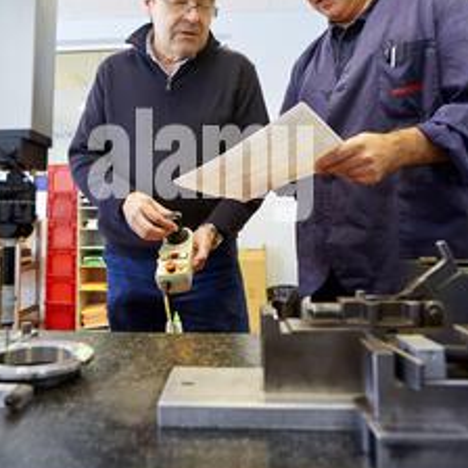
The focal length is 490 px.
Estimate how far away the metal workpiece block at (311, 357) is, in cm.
42.6
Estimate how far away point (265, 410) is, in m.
0.409
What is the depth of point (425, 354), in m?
0.362
